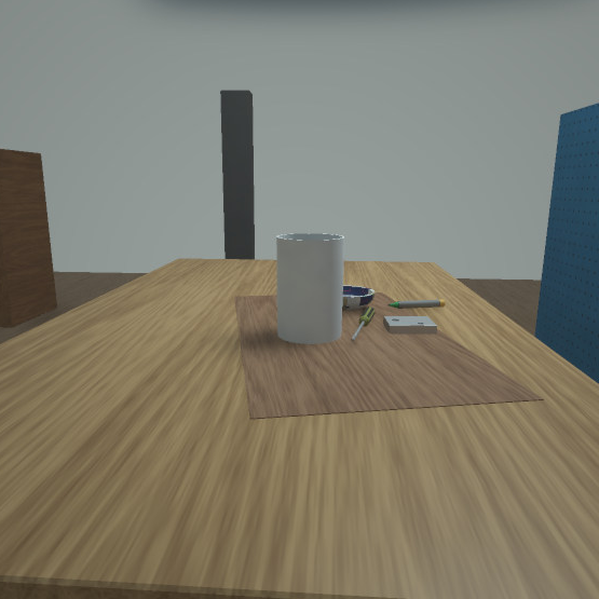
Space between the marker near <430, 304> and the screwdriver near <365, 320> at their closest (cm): 5 centimetres
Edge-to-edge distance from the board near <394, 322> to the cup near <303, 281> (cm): 6 centimetres
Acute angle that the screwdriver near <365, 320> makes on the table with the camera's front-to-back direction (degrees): 16°
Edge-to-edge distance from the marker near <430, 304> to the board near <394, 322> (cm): 9 centimetres
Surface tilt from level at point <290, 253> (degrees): 90°
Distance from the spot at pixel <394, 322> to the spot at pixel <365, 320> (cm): 4 centimetres
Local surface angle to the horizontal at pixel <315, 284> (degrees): 90°
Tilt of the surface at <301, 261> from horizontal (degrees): 90°
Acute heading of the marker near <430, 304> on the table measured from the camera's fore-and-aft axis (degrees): 80°
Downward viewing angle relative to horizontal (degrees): 13°
